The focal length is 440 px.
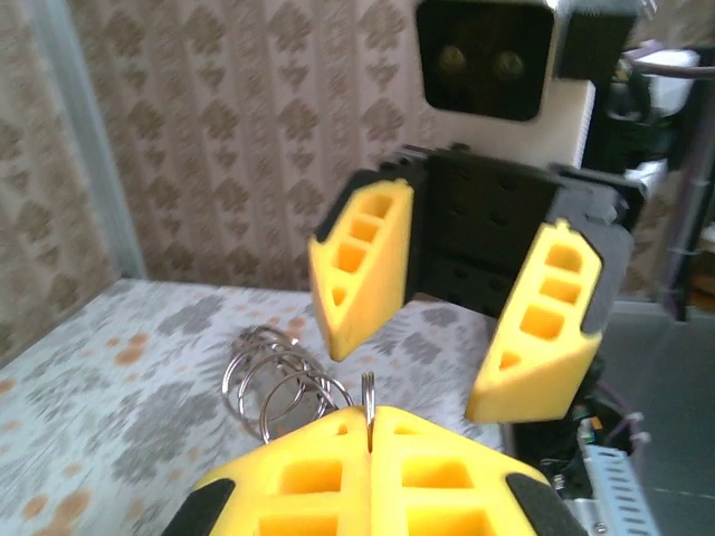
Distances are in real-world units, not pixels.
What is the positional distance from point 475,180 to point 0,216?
777mm

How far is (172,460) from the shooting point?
1.595ft

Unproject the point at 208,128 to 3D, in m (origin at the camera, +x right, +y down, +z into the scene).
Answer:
(-0.267, -0.244, 0.755)

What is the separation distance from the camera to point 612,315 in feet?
2.328

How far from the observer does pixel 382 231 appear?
0.147 meters

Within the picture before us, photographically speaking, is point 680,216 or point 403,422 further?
point 680,216

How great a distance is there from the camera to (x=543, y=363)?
0.111 metres

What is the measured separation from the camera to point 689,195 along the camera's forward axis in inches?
25.38

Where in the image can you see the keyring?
[368, 390]

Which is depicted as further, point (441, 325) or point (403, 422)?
point (441, 325)

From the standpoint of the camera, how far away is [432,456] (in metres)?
0.071

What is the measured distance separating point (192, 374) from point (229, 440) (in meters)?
0.142

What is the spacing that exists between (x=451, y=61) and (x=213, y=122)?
0.694 metres

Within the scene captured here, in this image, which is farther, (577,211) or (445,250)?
(445,250)

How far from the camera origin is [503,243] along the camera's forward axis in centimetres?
17.1

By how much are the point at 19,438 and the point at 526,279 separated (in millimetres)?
637

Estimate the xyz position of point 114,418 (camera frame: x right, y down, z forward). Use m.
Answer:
(-0.311, 0.189, 0.544)

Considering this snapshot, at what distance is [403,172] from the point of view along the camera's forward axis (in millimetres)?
168
